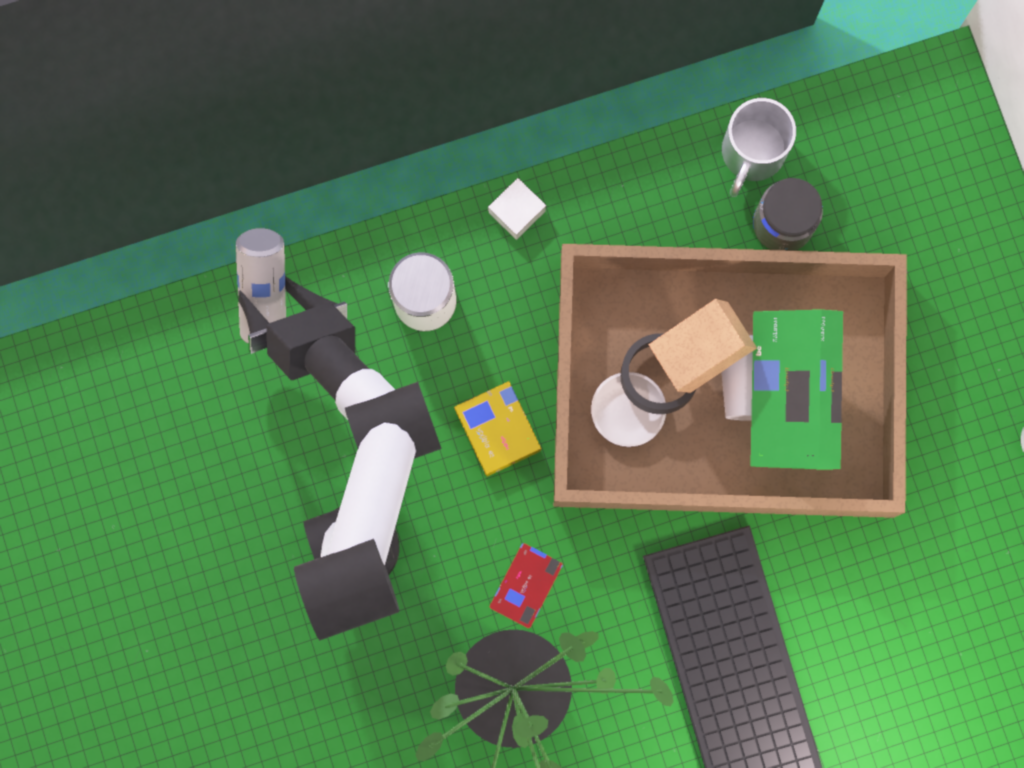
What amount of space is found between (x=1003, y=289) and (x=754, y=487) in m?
0.384

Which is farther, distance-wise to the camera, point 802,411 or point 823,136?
point 823,136

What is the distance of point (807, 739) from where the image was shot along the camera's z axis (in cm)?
238.8

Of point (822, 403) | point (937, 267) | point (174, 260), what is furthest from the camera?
point (174, 260)

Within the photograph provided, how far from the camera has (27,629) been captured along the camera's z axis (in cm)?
242.4

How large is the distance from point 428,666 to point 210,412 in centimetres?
39.6

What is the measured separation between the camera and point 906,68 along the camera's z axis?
2.515 meters

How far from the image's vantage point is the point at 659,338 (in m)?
2.362

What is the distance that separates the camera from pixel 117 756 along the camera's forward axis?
7.884ft

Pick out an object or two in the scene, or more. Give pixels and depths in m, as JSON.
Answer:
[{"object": "keyboard", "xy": [731, 654], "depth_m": 2.402}, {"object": "bowl", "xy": [624, 414], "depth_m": 2.449}]

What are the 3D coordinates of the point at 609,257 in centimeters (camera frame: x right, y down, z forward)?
(11.4, -14.7, 241.3)

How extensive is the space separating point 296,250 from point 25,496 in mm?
433

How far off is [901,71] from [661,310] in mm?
416

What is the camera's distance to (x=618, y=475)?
244.3 cm

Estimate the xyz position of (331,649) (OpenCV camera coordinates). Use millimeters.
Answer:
(-211, 310, 2419)

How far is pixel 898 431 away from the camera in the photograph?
2.376 meters

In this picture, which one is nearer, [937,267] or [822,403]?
[822,403]

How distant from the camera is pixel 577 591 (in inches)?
95.56
